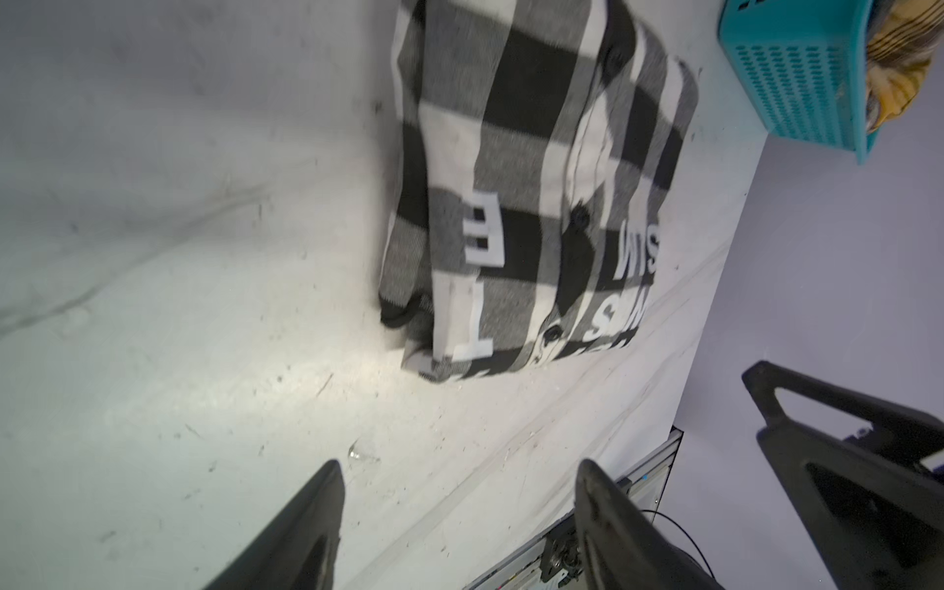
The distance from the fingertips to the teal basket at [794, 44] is 16.6 in.
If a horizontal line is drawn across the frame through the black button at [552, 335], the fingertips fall below it.
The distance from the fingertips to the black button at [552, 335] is 4.9 in.
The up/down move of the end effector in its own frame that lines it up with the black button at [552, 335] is 1.0 in down.
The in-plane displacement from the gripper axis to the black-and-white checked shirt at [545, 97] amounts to 1.6 in to the right and 3.7 in up.
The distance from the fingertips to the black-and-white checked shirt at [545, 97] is 6.1 in.
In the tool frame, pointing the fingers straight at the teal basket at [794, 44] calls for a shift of 11.3 in to the right and 5.4 in up.
